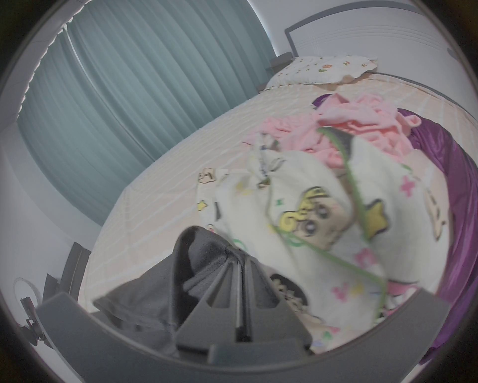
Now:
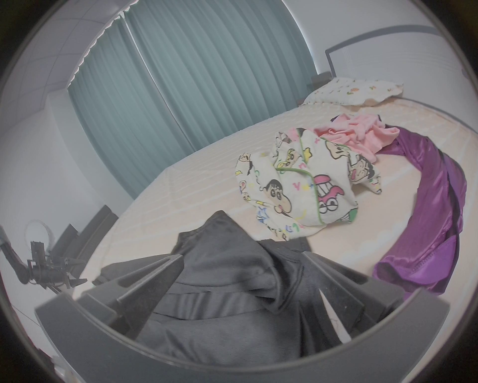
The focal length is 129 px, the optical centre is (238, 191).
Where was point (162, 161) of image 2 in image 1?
[121, 179]
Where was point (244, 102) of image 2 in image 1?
[199, 97]
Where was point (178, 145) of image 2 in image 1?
[134, 158]
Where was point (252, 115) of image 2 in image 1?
[210, 109]
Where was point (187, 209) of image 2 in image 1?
[146, 267]
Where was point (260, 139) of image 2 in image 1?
[224, 138]
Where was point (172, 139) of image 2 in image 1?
[127, 152]
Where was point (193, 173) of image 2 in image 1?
[148, 198]
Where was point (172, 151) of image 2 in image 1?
[129, 166]
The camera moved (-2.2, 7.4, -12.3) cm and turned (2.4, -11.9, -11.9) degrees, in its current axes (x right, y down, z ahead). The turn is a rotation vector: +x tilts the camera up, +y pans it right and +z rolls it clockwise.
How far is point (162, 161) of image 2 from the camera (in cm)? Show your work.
Match in image 1: (121, 179)
Lens distortion: too large to triangulate
Estimated depth ~ 169.2 cm
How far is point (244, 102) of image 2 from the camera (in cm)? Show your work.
Match in image 1: (199, 97)
Lens distortion: too large to triangulate
Estimated depth ~ 123.5 cm
